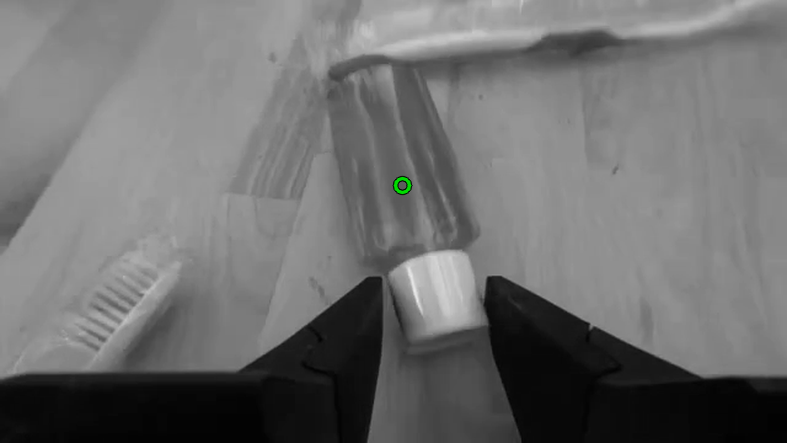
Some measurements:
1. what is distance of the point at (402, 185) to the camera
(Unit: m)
0.114 meters
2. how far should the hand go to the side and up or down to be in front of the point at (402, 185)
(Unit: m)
Left 0.009 meters / up 0.026 meters
